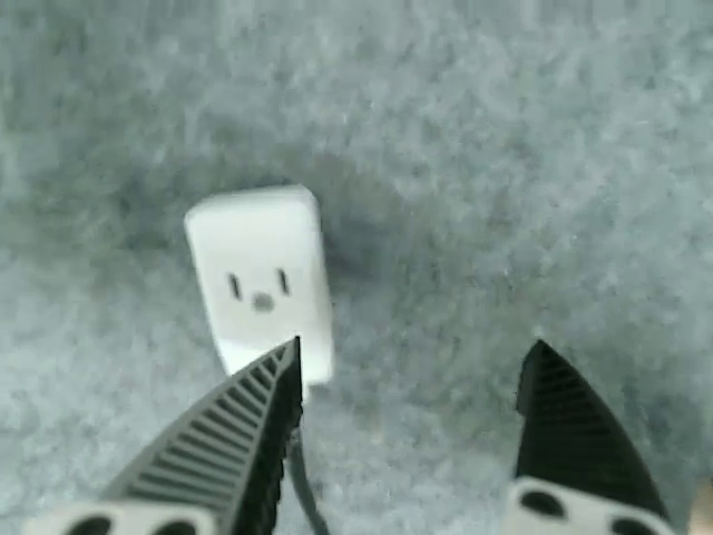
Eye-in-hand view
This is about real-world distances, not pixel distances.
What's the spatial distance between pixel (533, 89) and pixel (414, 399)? 10.0 centimeters
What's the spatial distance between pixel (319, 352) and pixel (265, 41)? 8.5 centimeters
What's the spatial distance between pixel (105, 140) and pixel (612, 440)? 13.0 centimeters
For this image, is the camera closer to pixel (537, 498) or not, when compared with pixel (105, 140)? yes
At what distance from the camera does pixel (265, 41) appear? 11.8 centimeters
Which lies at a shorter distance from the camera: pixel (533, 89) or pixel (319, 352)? pixel (533, 89)
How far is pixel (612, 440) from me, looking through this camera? 8.8 centimeters
